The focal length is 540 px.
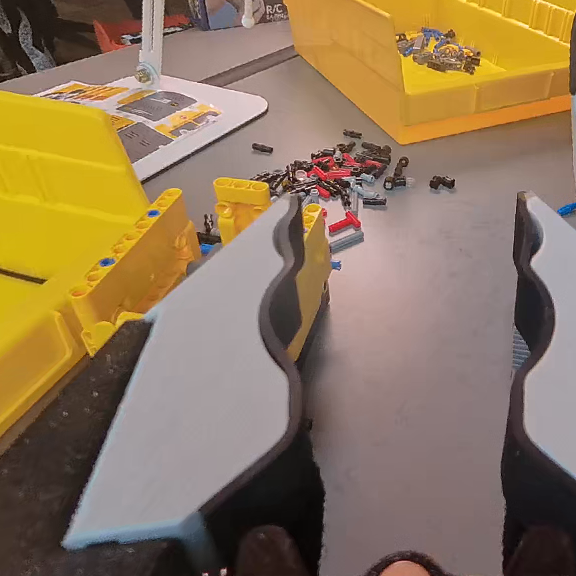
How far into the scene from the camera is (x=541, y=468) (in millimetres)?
65

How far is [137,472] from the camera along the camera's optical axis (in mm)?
75

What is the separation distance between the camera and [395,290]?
295 millimetres

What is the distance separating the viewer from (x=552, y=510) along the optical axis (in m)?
0.066

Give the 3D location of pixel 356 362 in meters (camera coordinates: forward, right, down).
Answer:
(0.260, 0.036, 0.035)

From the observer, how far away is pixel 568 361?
77 mm

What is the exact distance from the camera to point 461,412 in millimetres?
229

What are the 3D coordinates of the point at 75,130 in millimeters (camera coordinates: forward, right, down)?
(264, -88, -71)

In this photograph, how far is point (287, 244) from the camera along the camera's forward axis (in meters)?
0.118

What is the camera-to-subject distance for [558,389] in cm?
7.3

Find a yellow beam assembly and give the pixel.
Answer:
[312,258]
